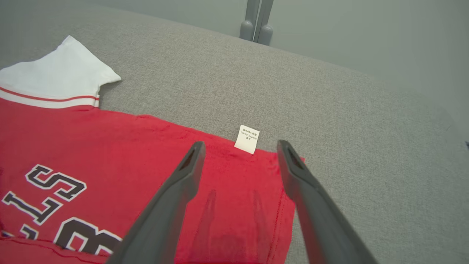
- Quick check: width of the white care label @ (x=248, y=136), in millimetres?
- 25 mm
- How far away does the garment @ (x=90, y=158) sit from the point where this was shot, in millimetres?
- 201 mm
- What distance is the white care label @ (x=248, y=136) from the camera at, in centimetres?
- 22 cm
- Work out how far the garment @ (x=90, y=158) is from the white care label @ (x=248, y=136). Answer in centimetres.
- 18 cm
